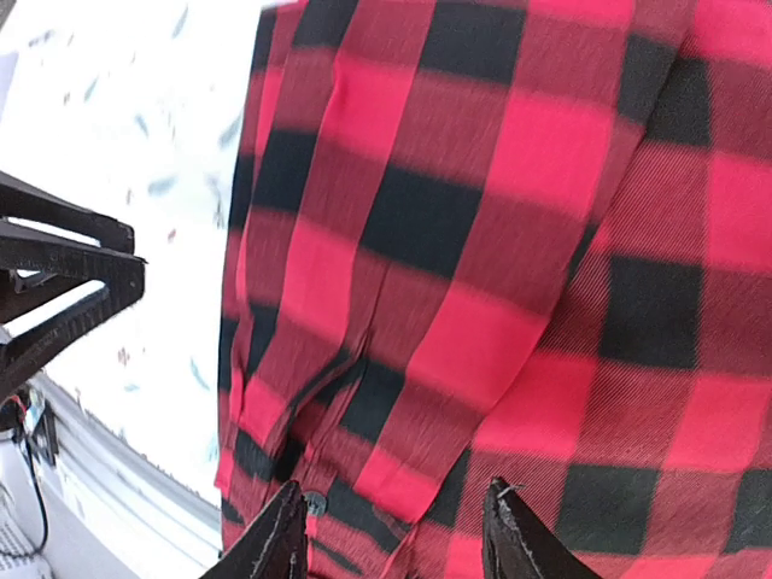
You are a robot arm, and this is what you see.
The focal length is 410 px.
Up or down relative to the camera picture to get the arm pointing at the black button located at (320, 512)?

down

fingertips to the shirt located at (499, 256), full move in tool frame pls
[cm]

right 3.8, then up 3.7, then forward 6.9

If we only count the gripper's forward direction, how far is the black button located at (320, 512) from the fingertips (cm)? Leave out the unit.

4.3

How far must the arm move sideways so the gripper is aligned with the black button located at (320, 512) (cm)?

left 3.1

